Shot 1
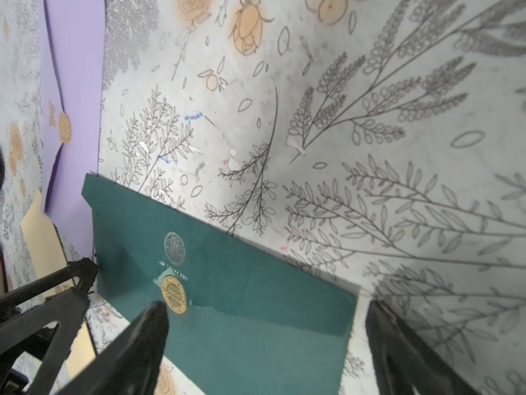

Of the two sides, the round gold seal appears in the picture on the left.
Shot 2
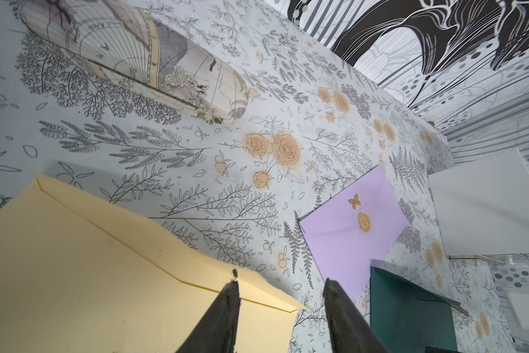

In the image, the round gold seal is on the right.
